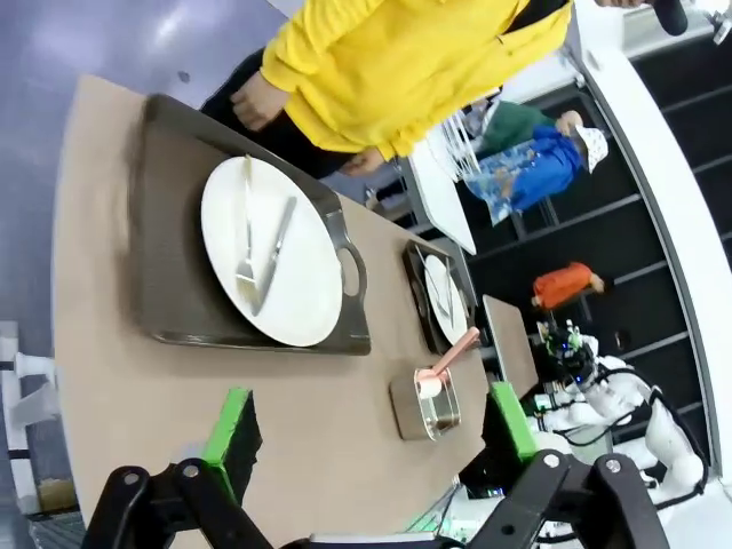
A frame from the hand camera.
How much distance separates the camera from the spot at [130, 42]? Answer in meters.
1.48 m
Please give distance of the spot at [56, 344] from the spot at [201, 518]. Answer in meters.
0.27 m
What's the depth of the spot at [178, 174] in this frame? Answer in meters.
0.43 m
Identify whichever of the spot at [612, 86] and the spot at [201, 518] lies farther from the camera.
The spot at [612, 86]
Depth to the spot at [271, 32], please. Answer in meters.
2.70 m
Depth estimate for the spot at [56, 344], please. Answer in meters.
0.26 m
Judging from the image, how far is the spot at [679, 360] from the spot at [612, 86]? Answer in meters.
2.96 m
